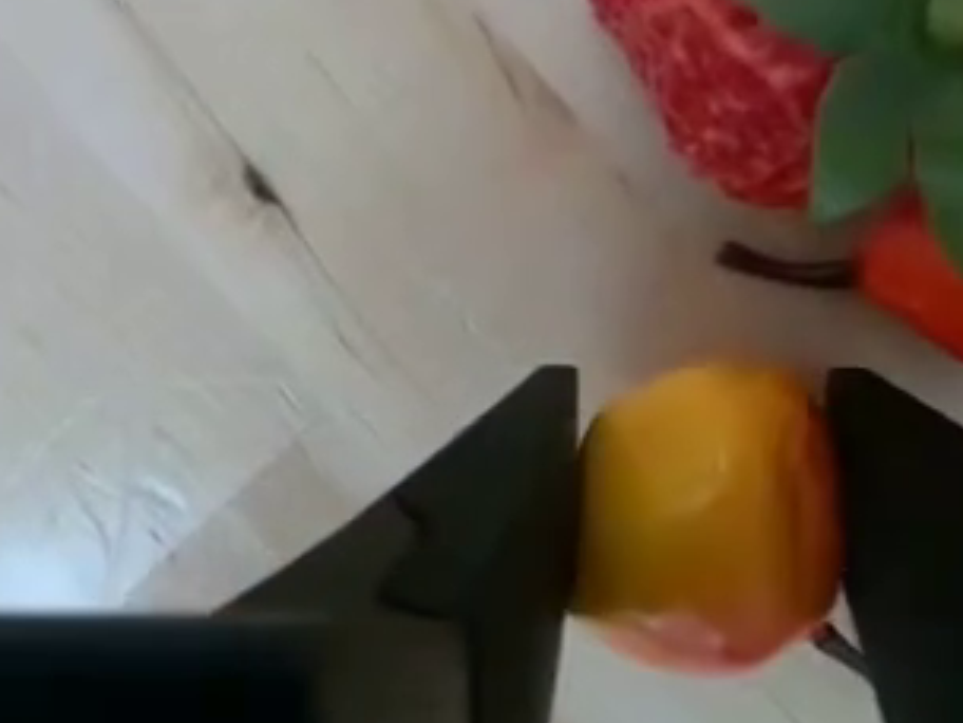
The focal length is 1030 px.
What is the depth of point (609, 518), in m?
0.093
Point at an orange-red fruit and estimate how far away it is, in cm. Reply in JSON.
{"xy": [707, 543], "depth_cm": 9.0}
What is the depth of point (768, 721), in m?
0.122
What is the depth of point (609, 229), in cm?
11.4
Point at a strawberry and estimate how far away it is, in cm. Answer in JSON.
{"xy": [799, 7], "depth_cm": 7.5}
